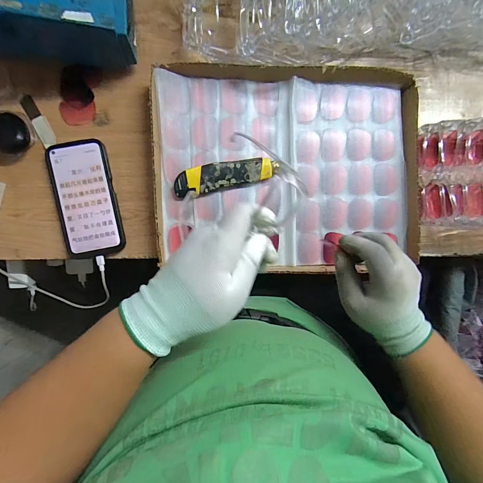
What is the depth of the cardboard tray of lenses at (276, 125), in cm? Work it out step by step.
Edges: (152, 167), (417, 167)
Actual size across the line of sight ≈ 38.8 cm
Size in the image = 417 − 152 = 265 px
Focal length ≈ 290 px
Distance from the camera = focal length × actual size ÷ size in the image = 290 × 38.8 ÷ 265 = 42.5 cm
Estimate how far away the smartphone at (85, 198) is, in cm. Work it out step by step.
Edges: (72, 141), (97, 256)
Actual size across the line of sight ≈ 16.9 cm
Size in the image = √((97 − 72)² + (256 − 141)²) = 118 px
Distance from the camera = focal length × actual size ÷ size in the image = 290 × 16.9 ÷ 118 = 41.5 cm
